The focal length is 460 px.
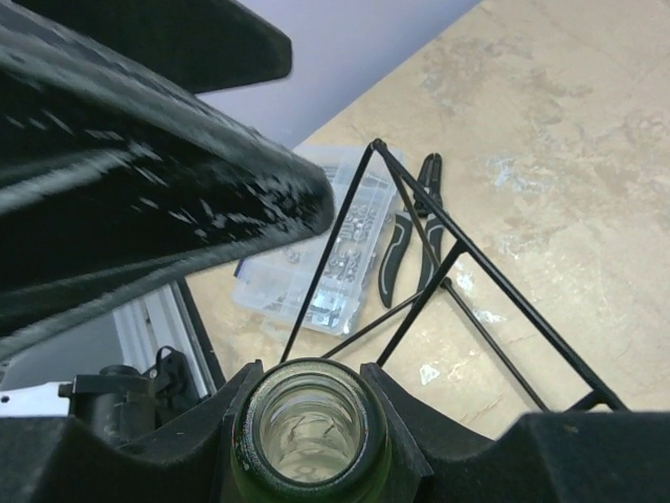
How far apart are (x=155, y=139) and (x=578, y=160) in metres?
0.455

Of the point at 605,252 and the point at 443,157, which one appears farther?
the point at 443,157

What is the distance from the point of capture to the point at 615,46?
475mm

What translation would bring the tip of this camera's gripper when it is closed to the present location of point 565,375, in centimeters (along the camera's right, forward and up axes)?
(18.9, 21.5, -6.0)

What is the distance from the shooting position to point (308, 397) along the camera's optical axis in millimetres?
93

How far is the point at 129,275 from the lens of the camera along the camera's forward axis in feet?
0.254

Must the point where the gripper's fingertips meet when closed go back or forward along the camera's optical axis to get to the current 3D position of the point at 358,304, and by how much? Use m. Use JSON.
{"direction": "forward", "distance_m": 0.303}

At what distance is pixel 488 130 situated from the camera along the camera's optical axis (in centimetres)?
49.0

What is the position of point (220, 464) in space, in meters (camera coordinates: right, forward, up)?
(-0.020, 0.078, -0.037)

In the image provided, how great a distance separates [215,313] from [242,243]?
1.544 ft

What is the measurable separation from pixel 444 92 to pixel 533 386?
0.340 m

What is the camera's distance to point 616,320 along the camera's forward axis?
36.4cm

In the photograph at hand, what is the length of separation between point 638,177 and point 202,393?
470mm

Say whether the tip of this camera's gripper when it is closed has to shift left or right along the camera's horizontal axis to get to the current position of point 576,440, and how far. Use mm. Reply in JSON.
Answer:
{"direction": "right", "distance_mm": 26}

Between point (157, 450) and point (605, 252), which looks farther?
point (605, 252)

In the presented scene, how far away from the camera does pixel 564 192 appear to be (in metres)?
0.427

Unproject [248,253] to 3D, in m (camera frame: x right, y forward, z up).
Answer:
(-0.016, 0.082, 0.000)

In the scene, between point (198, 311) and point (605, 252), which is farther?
point (198, 311)

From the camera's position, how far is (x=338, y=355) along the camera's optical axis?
0.441m

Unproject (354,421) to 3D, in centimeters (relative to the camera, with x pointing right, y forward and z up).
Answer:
(0.4, 8.9, -3.3)

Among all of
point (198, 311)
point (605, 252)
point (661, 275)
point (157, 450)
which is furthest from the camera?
point (198, 311)

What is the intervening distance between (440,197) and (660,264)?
0.636ft

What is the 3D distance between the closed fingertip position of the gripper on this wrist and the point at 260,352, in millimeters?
347

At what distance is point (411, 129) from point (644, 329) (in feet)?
1.008

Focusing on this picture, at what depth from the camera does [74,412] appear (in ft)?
1.097

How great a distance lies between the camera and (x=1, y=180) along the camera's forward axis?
63mm

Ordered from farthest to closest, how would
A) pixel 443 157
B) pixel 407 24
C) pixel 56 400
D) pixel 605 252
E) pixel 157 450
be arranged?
pixel 407 24
pixel 443 157
pixel 605 252
pixel 56 400
pixel 157 450
